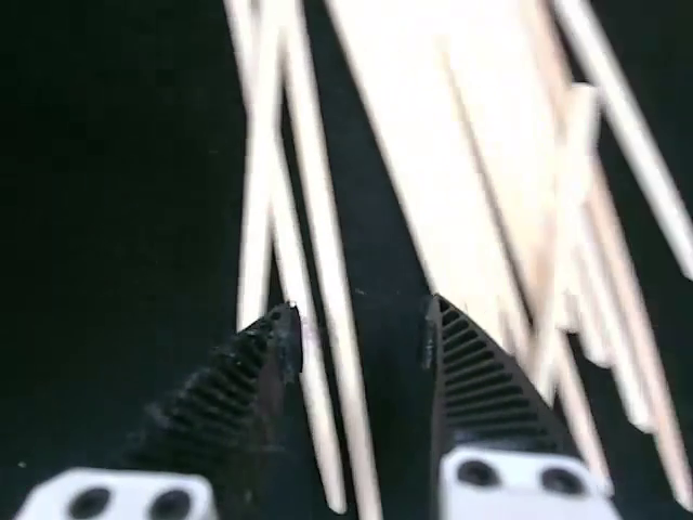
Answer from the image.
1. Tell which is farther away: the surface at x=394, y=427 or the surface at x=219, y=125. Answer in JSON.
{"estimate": "surface at x=394, y=427"}
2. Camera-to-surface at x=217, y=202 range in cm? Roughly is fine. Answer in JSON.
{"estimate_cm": 13}
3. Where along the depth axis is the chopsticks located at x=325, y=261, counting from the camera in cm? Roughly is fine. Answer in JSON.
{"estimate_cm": 14}
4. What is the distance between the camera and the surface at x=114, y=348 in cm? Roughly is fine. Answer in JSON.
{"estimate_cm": 13}
